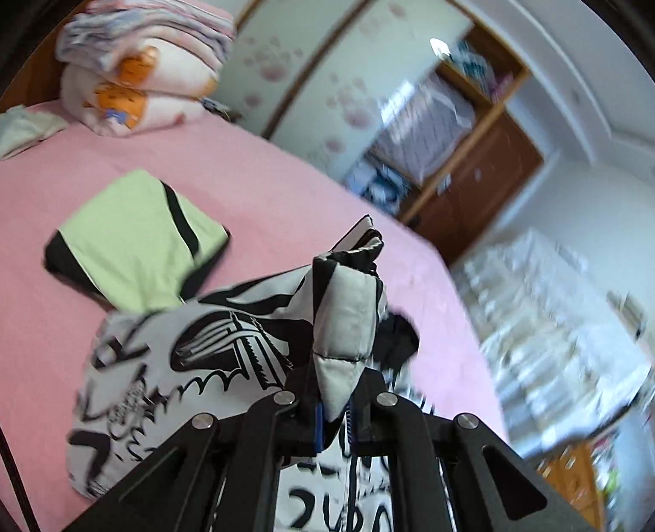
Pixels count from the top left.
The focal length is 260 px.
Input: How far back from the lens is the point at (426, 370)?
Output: It's roughly 0.68 m from the lens.
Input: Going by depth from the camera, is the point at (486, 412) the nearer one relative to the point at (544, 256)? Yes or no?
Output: Yes.
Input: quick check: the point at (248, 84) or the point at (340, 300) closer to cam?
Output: Should be the point at (340, 300).
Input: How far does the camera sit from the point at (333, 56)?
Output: Close to 1.51 m.
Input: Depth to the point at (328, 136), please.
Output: Roughly 1.87 m.
